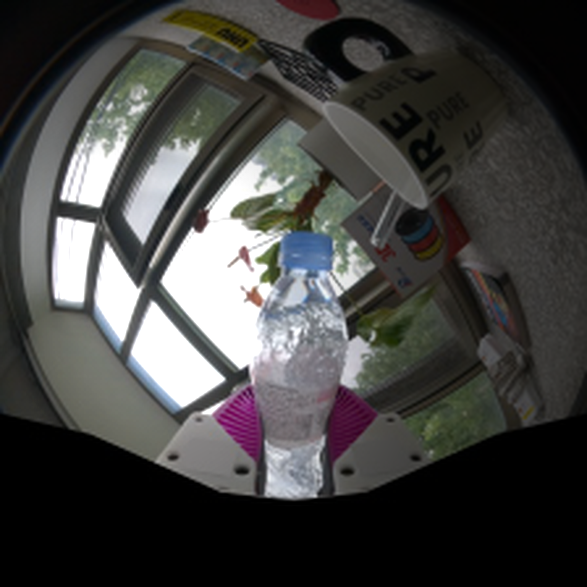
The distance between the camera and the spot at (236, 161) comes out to 74cm.
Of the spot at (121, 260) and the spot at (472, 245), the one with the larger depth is the spot at (121, 260).
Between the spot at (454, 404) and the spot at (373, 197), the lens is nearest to the spot at (373, 197).
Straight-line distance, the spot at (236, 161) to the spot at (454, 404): 141cm.
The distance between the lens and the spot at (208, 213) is 48cm.
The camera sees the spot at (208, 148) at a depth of 66cm.
